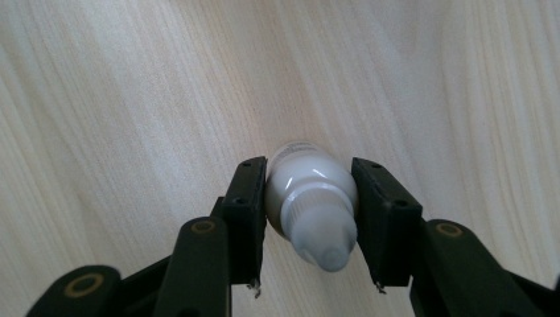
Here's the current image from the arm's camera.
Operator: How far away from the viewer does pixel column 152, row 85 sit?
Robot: Looks like 133 mm.
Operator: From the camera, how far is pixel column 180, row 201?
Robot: The depth is 144 mm.
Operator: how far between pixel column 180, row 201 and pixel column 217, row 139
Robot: That's roughly 37 mm.
